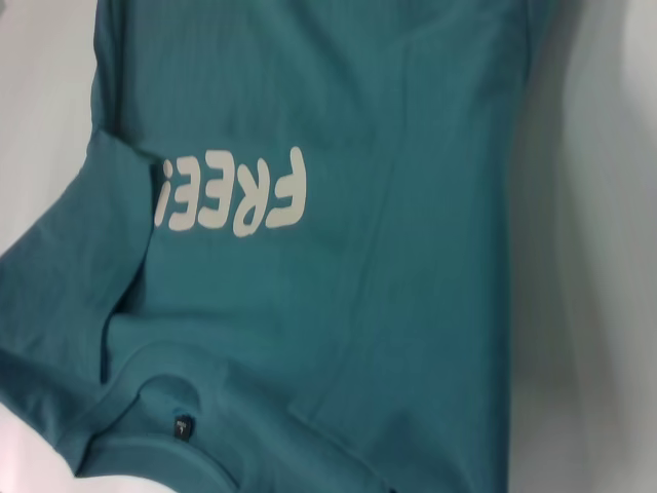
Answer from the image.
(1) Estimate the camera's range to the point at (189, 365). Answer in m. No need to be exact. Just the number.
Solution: 0.39
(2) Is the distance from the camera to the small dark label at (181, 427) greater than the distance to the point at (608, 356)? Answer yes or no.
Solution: yes
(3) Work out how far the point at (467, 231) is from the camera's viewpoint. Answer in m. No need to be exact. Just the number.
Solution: 0.28
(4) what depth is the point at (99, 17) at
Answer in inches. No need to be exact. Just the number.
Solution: 24
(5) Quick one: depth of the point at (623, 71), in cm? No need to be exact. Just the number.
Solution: 25
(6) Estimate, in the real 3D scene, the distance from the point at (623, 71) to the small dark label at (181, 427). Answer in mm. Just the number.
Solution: 303
